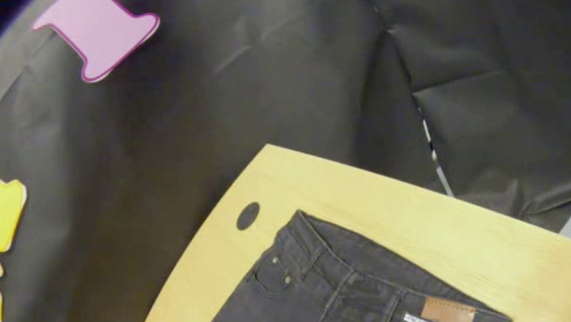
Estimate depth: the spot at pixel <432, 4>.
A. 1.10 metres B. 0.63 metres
B
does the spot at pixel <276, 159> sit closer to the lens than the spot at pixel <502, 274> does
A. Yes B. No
B
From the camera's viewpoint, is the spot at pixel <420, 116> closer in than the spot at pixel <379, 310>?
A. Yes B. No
B
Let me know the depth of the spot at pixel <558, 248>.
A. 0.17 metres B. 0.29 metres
A
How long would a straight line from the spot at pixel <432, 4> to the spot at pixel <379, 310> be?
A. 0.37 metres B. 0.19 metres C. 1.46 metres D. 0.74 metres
D
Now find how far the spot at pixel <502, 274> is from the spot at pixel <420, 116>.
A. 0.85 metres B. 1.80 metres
A
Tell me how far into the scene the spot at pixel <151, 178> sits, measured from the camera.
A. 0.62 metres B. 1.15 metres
A
